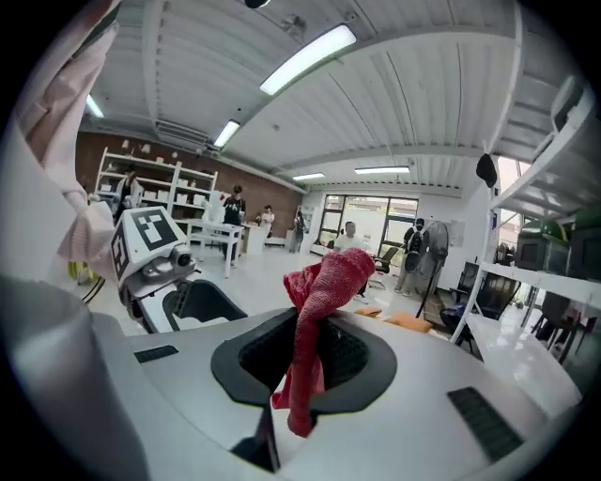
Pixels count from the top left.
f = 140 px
Depth-wise, of the spot at [342, 124] and the spot at [396, 279], the nearer is the spot at [342, 124].
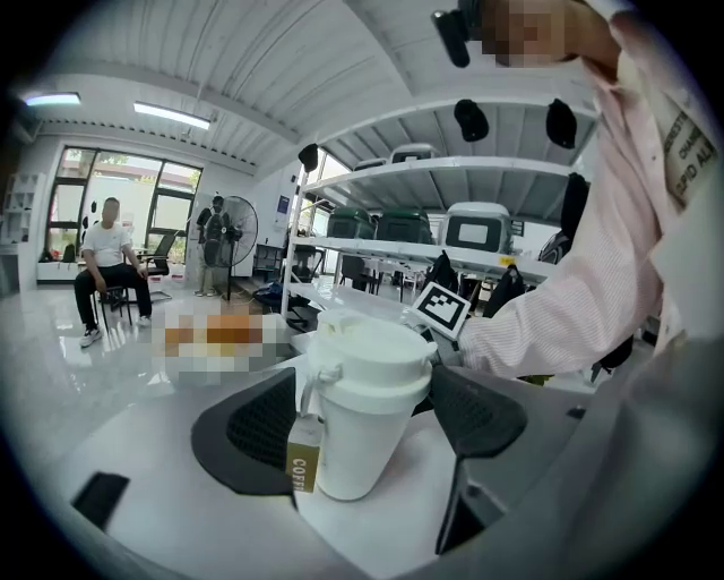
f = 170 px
Depth-wise, of the spot at [253, 156] and the spot at [494, 303], the nearer is the spot at [494, 303].
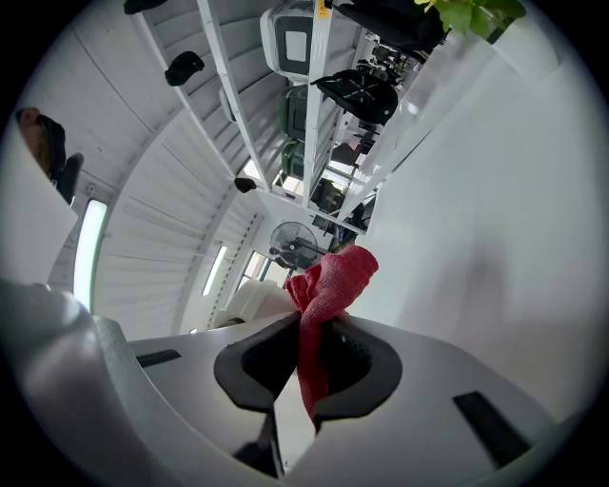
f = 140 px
Depth-wise, of the spot at [362, 232] and the spot at [392, 130], the nearer is the spot at [392, 130].
